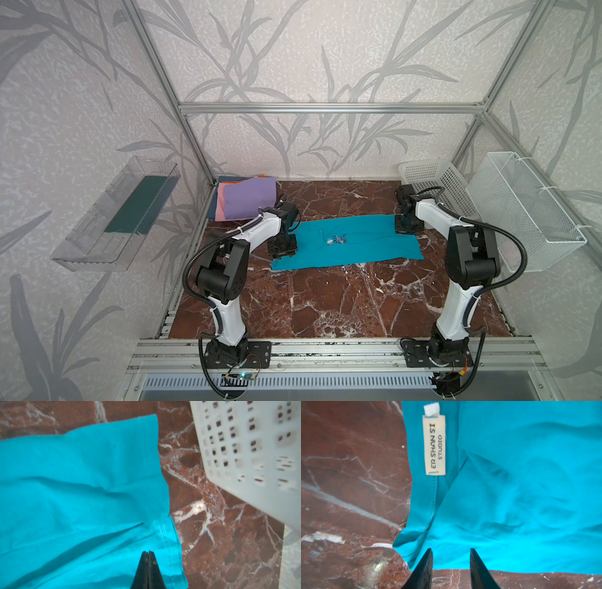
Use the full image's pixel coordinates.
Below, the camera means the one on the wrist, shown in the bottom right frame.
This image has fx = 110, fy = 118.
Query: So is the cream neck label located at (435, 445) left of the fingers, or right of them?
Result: Left.
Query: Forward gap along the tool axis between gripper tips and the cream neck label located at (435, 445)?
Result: 0.026 m.
